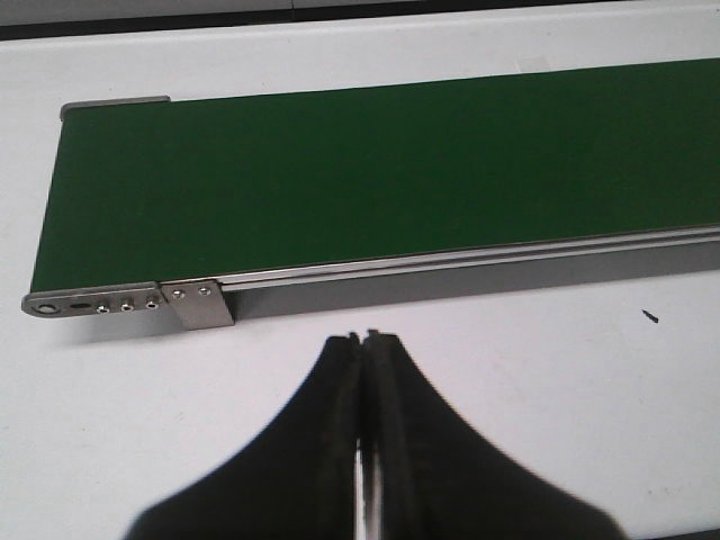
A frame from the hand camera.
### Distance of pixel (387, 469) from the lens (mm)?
Approximately 72 mm

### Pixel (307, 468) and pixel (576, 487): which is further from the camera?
Pixel (576, 487)

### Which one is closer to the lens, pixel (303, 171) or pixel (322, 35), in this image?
Pixel (303, 171)

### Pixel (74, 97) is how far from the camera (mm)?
Approximately 506 mm

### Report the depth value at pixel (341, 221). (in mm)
Approximately 361 mm

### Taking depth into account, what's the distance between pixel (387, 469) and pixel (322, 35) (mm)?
Approximately 541 mm

